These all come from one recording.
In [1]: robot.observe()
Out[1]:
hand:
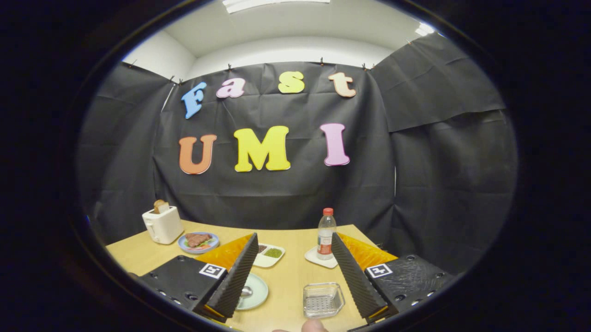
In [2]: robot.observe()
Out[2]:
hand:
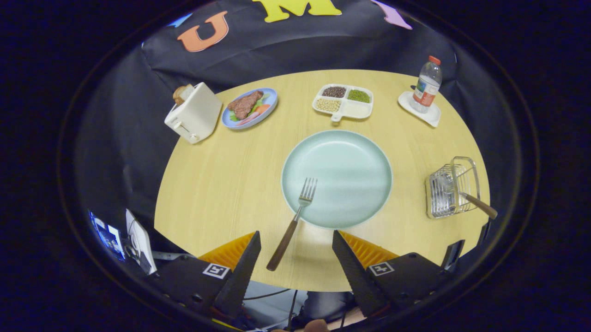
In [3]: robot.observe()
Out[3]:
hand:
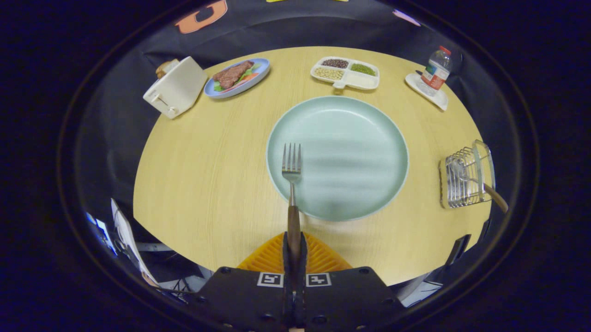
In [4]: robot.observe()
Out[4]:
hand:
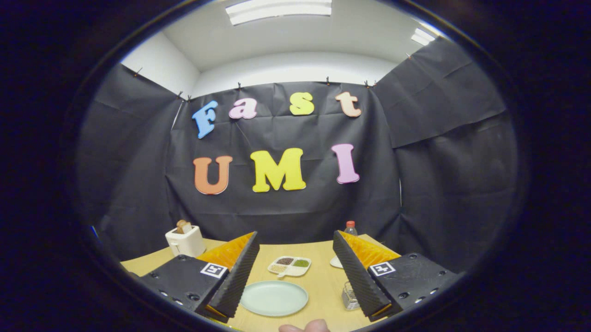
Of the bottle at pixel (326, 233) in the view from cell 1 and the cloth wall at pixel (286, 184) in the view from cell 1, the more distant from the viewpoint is the cloth wall.
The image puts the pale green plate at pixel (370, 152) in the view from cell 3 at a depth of 20.8 centimetres.
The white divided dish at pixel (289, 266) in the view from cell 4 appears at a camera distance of 48.7 centimetres.
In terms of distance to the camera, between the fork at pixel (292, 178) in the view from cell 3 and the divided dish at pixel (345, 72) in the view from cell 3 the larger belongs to the divided dish.
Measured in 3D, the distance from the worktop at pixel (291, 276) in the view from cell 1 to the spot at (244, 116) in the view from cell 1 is 101.9 centimetres.
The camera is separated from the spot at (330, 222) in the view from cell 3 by 18.7 centimetres.
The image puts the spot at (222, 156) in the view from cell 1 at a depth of 86.5 centimetres.
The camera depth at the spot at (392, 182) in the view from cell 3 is 18.2 centimetres.
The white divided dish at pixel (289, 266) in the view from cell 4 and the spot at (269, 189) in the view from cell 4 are 57.9 centimetres apart.
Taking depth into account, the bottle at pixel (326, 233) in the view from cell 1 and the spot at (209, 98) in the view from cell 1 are 123.2 centimetres apart.
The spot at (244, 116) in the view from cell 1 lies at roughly 88.7 centimetres from the camera.
